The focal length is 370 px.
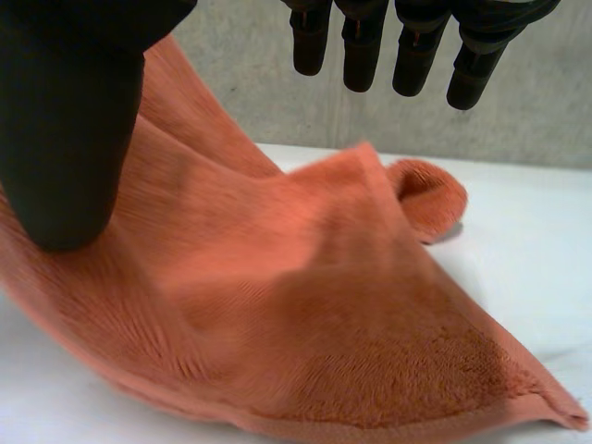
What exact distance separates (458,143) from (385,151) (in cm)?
11.8

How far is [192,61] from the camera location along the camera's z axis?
72.1cm

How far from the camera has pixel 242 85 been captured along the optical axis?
69.9 cm

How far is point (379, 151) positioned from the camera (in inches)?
25.43

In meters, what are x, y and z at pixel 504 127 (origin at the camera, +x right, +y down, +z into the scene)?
(0.328, -0.142, 0.559)

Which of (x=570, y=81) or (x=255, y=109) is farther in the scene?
(x=255, y=109)

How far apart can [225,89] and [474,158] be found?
472 millimetres

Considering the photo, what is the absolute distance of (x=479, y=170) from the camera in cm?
55.3

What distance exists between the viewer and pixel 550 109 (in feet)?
1.741

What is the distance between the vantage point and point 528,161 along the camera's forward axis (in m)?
0.562

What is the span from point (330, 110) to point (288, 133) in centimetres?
9.5

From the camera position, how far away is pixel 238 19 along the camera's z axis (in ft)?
2.155

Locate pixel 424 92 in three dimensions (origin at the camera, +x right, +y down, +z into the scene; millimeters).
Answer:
(212, -203, 584)

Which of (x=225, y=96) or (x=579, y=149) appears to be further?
(x=225, y=96)

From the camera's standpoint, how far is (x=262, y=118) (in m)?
0.710

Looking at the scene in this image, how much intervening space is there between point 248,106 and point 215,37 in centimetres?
14.0

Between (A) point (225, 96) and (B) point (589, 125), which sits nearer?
(B) point (589, 125)

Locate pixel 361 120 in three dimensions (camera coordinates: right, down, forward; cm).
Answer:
(12.0, -17.2, 63.9)

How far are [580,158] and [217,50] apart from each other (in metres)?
0.635

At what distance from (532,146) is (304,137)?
373mm

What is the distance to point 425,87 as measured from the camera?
1.907ft
